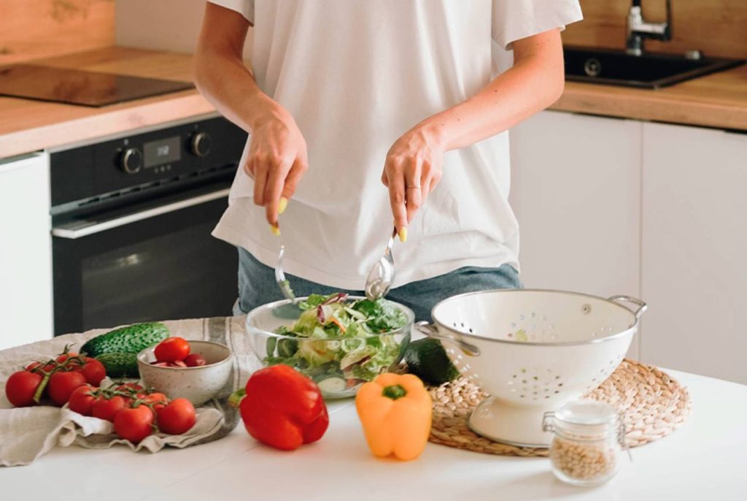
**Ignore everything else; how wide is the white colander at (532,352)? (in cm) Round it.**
about 23cm

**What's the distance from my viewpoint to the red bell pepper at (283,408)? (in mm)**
about 2230mm

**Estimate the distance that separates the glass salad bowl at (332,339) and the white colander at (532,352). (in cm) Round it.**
about 29cm

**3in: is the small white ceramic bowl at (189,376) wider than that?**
yes

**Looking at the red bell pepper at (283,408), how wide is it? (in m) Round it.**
about 0.10m

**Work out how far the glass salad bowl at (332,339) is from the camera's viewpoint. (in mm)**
about 2327mm

